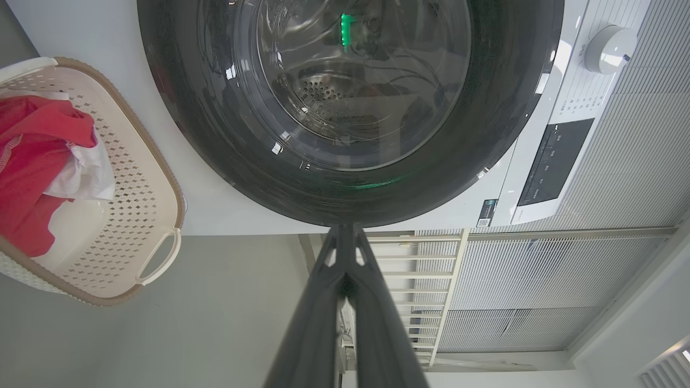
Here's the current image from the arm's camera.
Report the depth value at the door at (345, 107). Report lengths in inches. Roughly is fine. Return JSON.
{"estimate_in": 16}

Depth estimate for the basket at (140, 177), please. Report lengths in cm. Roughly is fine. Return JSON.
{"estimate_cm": 45}

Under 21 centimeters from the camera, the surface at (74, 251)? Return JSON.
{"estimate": false}

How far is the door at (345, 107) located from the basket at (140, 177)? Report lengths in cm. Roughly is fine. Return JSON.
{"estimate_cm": 38}

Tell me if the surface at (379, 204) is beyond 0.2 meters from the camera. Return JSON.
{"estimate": true}

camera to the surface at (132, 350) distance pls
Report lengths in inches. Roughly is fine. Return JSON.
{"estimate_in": 20}

